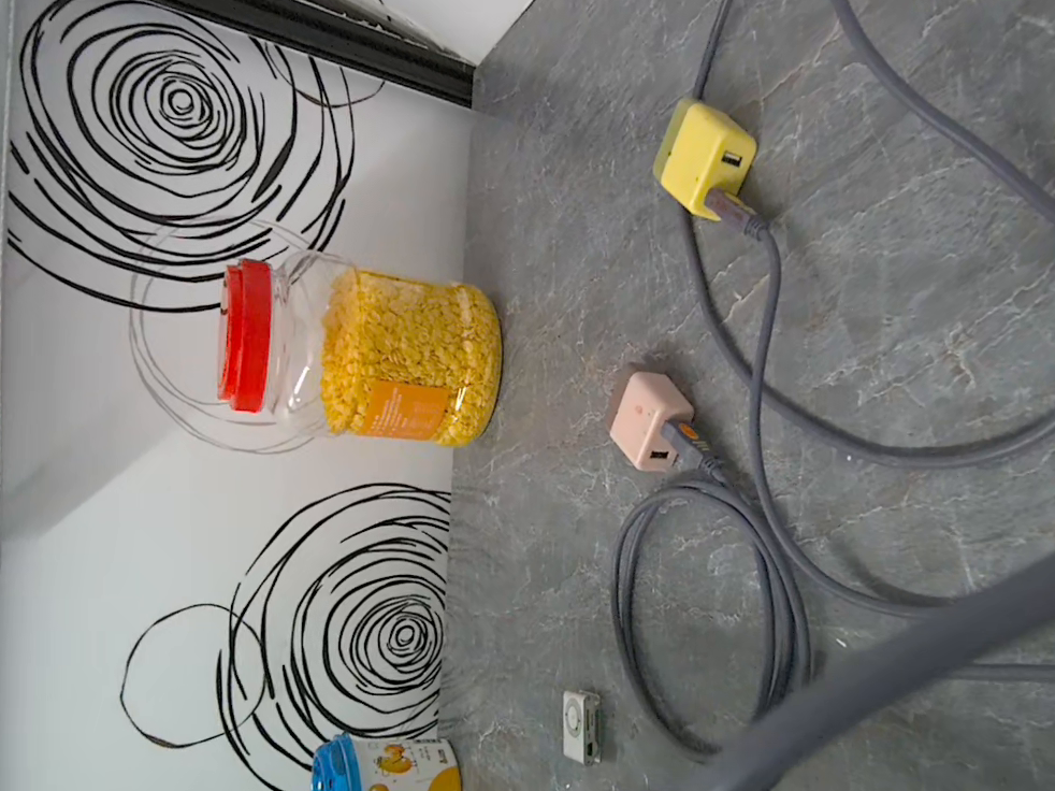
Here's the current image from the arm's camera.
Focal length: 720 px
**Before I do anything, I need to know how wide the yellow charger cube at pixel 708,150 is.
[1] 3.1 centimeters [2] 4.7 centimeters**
[2]

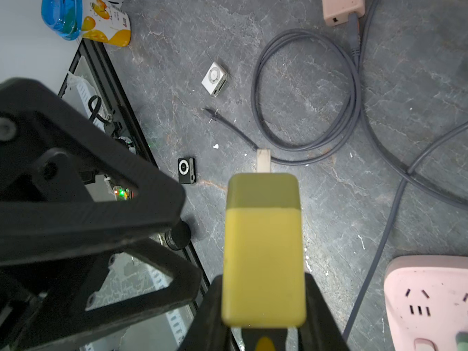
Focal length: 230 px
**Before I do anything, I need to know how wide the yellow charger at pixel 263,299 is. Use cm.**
2.5 centimeters

